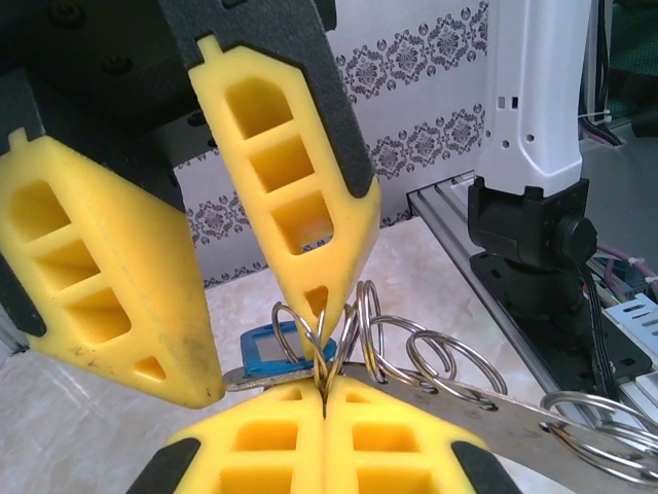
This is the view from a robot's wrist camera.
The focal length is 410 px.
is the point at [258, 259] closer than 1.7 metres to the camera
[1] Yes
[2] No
1
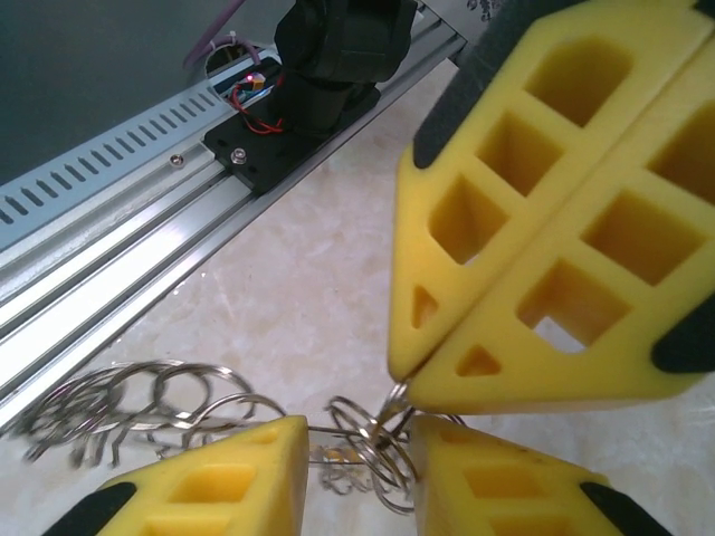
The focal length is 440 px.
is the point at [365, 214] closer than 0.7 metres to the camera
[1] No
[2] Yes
2
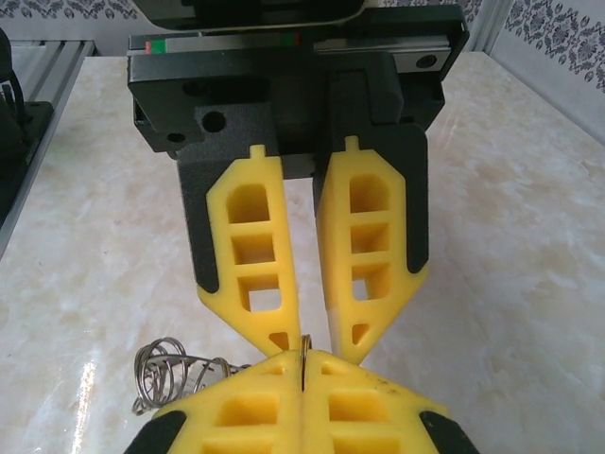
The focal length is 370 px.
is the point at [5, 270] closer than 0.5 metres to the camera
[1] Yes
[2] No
1
